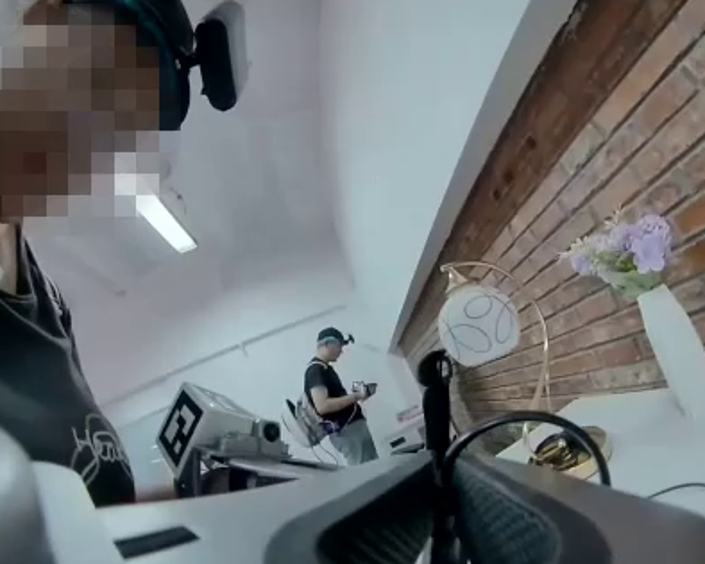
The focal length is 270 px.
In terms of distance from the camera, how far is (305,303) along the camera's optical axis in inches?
129.81

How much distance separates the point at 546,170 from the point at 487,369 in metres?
0.867

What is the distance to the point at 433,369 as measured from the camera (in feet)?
4.177

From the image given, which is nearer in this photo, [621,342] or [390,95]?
[621,342]

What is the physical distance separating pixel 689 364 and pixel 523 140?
596 mm

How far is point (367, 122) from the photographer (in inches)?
47.25

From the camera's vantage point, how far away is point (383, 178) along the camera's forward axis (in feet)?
3.949

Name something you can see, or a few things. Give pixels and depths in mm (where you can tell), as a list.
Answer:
- person [335, 382]
- black plug [435, 394]: 1151 mm

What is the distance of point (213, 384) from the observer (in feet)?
9.688

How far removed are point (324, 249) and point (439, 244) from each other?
2.672m

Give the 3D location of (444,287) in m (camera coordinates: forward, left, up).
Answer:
(1.245, -0.437, -0.020)

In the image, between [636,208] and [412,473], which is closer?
[412,473]

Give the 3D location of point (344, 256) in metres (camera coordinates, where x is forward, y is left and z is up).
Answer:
(3.523, 0.105, 0.317)

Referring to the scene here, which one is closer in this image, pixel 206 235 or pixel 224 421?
pixel 224 421

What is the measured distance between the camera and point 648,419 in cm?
23.2

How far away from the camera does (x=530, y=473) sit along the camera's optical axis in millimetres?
66

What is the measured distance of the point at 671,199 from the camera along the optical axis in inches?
9.16

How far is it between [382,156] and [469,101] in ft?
2.179
